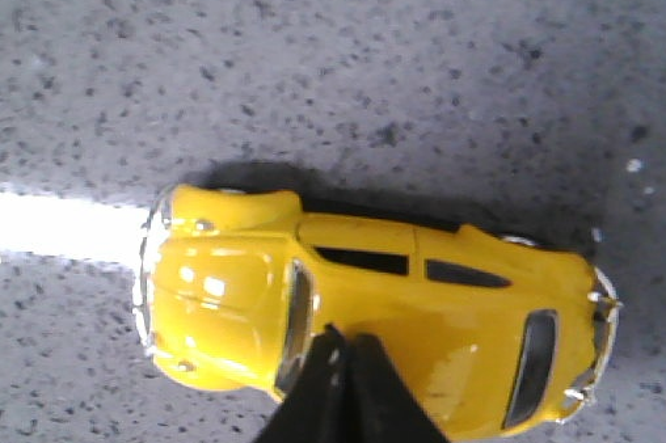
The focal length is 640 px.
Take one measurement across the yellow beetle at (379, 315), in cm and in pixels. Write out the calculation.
Real span ≈ 10.3 cm
Endpoints: (140, 268), (605, 361)
Apparent span = sqrt((605 - 140)^2 + (361 - 268)^2) = 474 px
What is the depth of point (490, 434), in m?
0.13
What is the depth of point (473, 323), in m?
0.12
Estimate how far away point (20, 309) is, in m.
0.17
